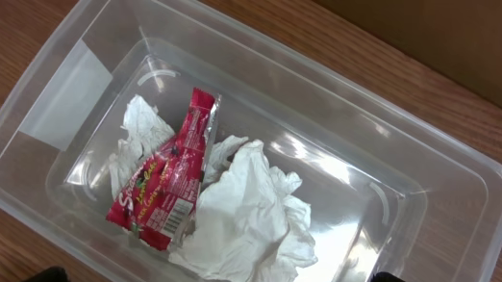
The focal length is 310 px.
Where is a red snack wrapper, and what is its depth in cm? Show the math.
Position in the image: (154, 206)
Edges: (137, 234), (218, 103)
Span in the image = √((218 - 137)² + (234 - 103)²) = 154 px
Actual span ≈ 12.9 cm
Depth = focal length × actual span / span in the image = 310 × 12.9 / 154 = 26.0 cm
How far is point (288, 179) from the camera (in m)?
0.270
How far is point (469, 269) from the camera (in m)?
0.194
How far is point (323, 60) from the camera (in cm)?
31.8
